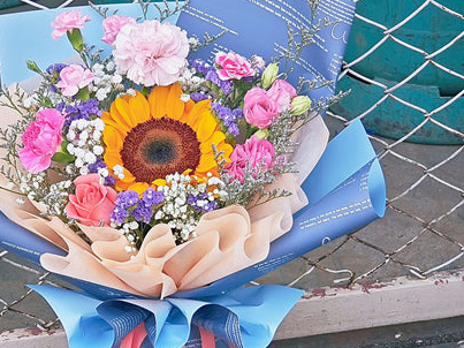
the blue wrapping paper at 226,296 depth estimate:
136 cm.
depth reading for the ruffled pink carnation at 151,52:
126 cm.
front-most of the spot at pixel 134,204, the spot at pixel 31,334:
The spot at pixel 134,204.
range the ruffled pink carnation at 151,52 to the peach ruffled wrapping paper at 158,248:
18 cm.
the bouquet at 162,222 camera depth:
128 cm.
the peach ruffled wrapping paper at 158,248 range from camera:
127 cm.
